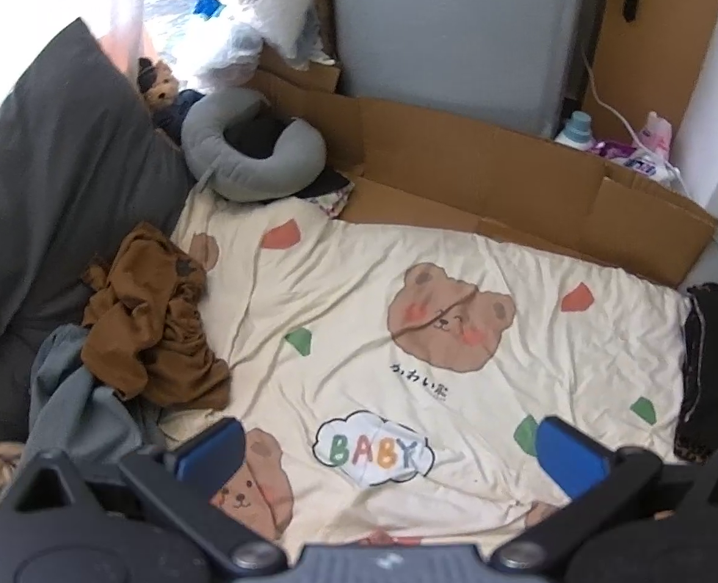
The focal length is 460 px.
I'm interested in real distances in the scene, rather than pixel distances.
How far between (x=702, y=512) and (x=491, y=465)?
23.06 inches

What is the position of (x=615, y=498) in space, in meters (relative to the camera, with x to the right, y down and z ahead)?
(0.048, 0.039, 0.067)

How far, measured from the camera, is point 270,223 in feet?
2.728

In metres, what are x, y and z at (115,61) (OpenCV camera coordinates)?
(-0.487, -0.456, 0.705)

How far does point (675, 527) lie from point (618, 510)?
13 mm

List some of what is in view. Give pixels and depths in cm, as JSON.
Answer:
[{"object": "grey appliance", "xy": [454, 1], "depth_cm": 65.9}, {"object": "small plush toy", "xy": [158, 87], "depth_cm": 77.7}, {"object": "cream bear-print bedspread", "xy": [413, 323], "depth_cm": 74.9}, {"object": "grey garment", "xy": [75, 402], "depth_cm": 51.8}, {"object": "crumpled brown garment", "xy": [148, 320], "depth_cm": 61.9}, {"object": "dark pillow", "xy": [27, 189], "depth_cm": 55.2}]

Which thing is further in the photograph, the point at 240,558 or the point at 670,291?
the point at 670,291

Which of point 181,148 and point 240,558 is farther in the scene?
point 181,148

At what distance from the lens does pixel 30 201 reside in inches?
21.98

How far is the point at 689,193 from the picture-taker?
2.327ft

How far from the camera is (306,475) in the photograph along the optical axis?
58.9 cm

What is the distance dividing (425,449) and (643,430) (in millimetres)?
366

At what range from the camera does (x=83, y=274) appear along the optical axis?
0.656 m

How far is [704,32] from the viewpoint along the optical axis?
610 millimetres

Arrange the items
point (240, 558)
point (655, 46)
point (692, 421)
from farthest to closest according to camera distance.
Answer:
1. point (655, 46)
2. point (692, 421)
3. point (240, 558)

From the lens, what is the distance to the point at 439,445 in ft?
2.007

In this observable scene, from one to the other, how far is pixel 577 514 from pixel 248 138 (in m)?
0.904

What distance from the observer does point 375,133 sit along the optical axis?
0.928 m
